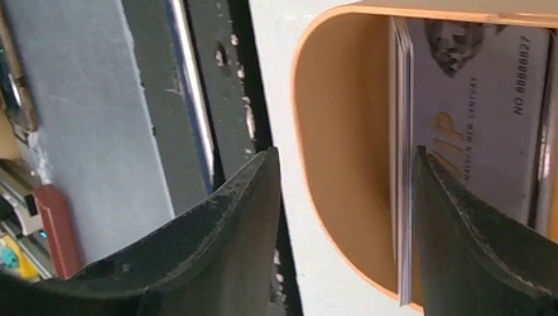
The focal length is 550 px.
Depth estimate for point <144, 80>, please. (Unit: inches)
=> 14.9 inches
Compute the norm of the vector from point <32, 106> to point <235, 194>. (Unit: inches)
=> 23.0 inches
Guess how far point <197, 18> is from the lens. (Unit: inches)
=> 11.9 inches
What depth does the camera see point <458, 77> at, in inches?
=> 6.9 inches
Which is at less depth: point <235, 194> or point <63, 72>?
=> point <235, 194>
